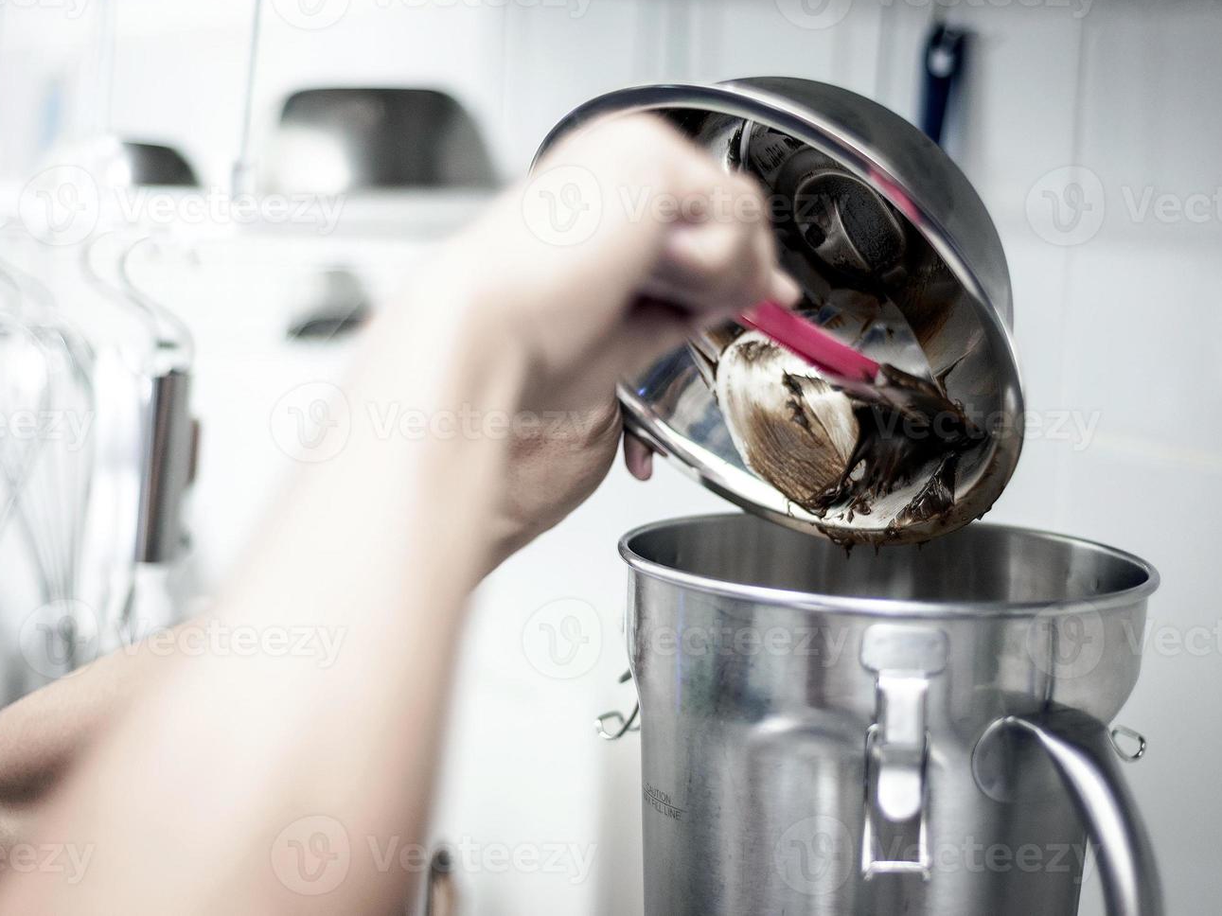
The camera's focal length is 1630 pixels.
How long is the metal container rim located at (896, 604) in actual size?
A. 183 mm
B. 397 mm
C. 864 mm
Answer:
A
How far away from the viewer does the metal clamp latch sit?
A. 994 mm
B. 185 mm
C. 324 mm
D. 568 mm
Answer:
D
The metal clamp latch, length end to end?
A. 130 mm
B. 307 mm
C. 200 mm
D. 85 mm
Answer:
D
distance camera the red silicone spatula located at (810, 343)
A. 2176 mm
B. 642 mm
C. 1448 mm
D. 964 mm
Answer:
B
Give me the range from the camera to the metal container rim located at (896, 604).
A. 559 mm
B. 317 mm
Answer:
A
